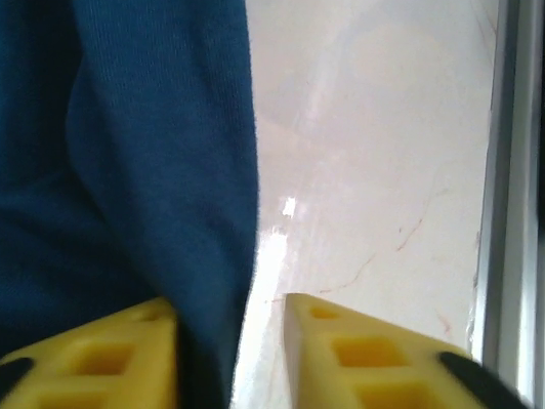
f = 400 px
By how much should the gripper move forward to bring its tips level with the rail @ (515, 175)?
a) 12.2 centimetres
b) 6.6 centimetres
a

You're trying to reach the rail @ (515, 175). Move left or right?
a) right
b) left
a

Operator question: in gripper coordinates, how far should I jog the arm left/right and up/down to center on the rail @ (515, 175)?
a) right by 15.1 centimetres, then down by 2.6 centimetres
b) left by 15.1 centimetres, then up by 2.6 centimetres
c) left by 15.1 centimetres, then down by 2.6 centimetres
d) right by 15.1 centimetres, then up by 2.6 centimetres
a

